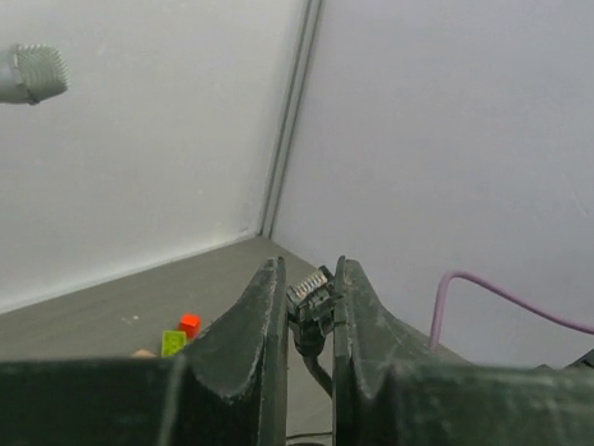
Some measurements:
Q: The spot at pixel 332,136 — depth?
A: I'd estimate 42.8 inches.
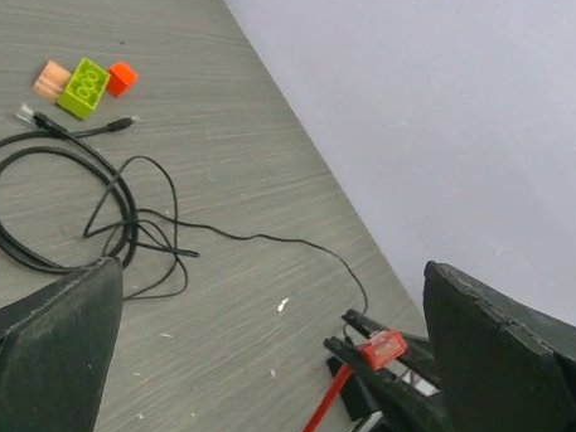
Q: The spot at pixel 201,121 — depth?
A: I'd estimate 27.1 inches.
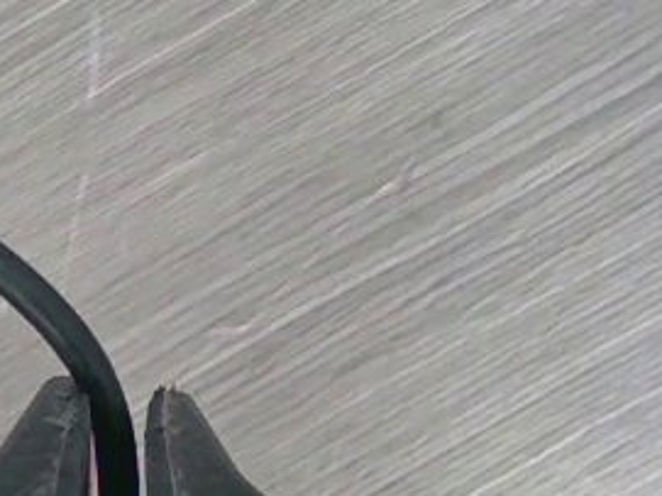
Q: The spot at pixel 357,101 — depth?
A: I'd estimate 12.4 inches.
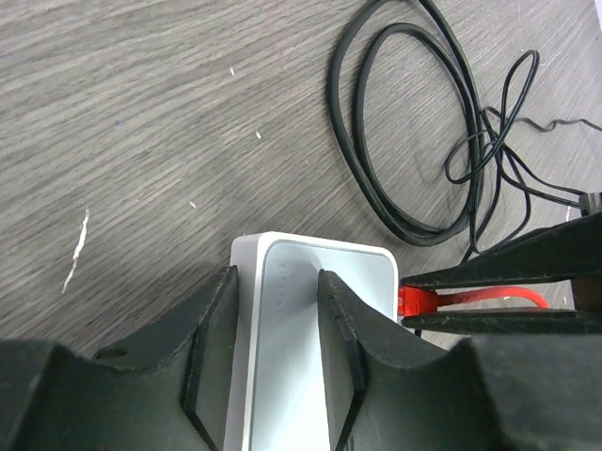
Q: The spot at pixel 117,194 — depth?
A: I'd estimate 5.1 inches.
